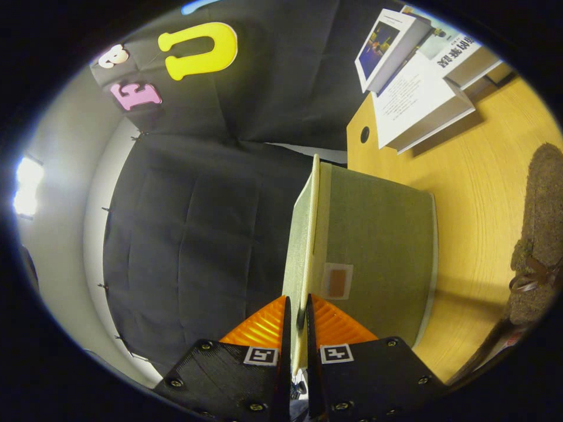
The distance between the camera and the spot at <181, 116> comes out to 85.6 cm.
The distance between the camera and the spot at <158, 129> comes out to 100.6 cm.
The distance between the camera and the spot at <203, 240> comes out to 92.2 cm.
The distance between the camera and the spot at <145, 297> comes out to 82.2 cm.
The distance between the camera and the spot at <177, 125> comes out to 95.0 cm.
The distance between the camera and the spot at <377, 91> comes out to 25.0 cm.
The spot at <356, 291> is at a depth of 15.8 cm.
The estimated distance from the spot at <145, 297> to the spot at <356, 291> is 121.9 cm.
